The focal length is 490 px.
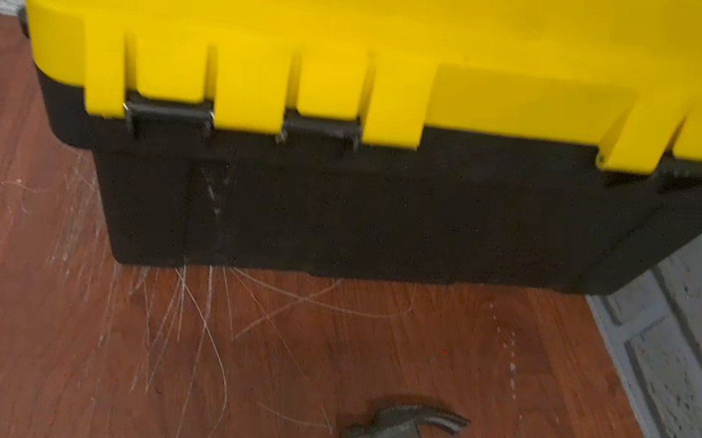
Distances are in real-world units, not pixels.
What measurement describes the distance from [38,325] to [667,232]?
0.34 m

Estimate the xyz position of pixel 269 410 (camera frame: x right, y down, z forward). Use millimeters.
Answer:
(-43, 92, 239)

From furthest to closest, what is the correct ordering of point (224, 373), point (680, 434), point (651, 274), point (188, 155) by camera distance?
1. point (651, 274)
2. point (680, 434)
3. point (224, 373)
4. point (188, 155)

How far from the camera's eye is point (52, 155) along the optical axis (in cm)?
29.5

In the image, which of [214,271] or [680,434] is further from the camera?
[680,434]

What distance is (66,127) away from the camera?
169mm

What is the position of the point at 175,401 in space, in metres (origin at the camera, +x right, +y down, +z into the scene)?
(-0.089, 0.085, 0.226)

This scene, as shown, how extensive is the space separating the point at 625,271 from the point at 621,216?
6.9 centimetres

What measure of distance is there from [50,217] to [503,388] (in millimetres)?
282

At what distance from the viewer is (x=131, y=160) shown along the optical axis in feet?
0.65

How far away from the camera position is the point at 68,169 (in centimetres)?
29.2

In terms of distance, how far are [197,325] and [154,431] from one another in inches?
2.27

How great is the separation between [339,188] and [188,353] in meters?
0.11

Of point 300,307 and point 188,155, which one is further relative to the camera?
point 300,307

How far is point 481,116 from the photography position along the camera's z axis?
0.20m

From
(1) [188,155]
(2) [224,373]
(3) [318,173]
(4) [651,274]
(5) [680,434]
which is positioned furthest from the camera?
(4) [651,274]

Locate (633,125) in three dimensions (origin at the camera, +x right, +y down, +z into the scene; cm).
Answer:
(10.3, -3.1, 21.2)

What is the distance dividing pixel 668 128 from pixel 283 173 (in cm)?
14.9

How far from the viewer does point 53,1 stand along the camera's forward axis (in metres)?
0.14

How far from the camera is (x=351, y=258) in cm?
28.4

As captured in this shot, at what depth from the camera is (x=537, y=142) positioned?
213 millimetres

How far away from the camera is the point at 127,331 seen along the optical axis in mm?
239

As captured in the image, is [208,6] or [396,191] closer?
[208,6]
